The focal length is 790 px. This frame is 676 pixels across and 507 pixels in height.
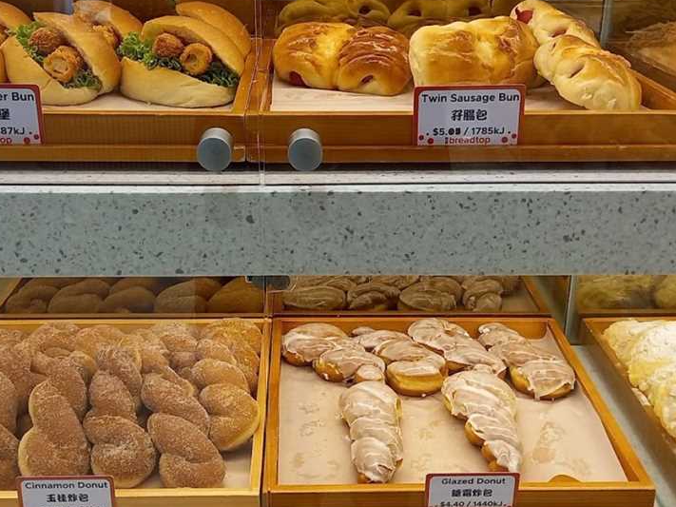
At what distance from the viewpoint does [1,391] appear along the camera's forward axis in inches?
50.0

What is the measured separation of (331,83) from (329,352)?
61 centimetres

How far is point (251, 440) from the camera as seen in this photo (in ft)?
4.26

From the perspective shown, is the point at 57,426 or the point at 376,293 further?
the point at 376,293

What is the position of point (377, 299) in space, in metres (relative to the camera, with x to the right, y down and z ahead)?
(0.09, 0.10, 1.67)

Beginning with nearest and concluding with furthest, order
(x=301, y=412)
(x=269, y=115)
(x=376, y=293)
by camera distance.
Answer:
(x=269, y=115) < (x=301, y=412) < (x=376, y=293)

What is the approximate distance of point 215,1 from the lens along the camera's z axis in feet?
3.30

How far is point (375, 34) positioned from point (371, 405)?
0.62 meters

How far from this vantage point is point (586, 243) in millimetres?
986

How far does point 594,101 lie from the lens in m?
0.99

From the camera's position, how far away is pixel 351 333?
5.26 feet

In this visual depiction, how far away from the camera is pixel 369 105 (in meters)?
1.01

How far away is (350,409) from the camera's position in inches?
53.0

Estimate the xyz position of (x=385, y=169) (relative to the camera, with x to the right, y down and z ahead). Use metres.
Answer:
(0.06, -0.11, 1.00)

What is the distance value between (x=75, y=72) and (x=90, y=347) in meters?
0.55

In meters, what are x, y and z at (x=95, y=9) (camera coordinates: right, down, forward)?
(-0.30, -0.30, 0.97)

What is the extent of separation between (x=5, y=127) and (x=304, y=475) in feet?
2.27

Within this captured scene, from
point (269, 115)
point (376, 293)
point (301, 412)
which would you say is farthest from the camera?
point (376, 293)

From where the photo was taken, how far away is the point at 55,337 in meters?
1.38

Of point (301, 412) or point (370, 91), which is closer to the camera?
point (370, 91)

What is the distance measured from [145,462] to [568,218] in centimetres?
73

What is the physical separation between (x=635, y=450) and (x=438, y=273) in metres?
0.63
